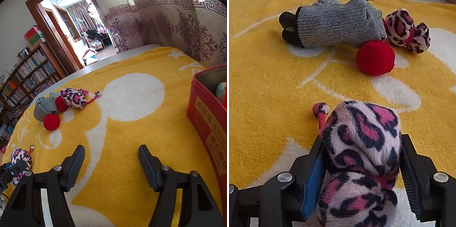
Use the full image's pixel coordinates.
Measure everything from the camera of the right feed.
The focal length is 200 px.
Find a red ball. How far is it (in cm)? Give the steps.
Position in the image: (375, 57)
Opposite edges: (356, 62), (395, 54)
Size in pixels = √((395 − 356)² + (62 − 54)²) = 40 px
Physical size ≈ 4.1 cm
Depth = focal length × physical size / size in pixels = 200 × 4.1 / 40 = 20.5 cm
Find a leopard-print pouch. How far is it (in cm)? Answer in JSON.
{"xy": [360, 171], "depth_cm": 9.2}
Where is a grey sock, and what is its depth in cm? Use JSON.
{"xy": [337, 25], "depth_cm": 18.9}
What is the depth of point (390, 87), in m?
0.21
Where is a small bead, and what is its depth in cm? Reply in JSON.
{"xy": [320, 108], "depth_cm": 15.8}
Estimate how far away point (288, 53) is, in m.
0.21
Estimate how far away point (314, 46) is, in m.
0.21
